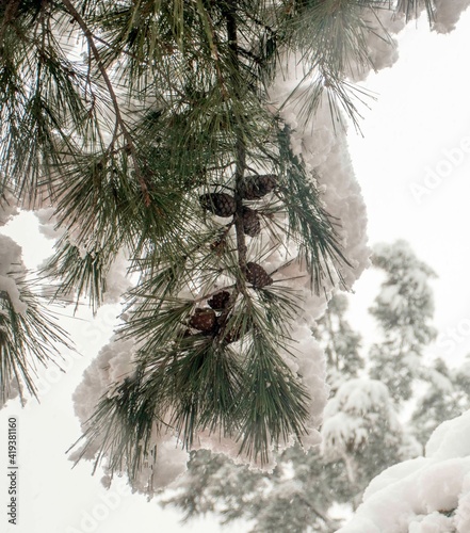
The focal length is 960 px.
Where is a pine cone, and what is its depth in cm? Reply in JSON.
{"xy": [258, 186], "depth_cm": 139.7}
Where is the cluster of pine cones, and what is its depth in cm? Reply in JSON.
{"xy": [253, 270], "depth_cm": 138.7}
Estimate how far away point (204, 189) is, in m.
1.410
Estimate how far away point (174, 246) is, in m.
1.315
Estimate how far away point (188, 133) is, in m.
1.323
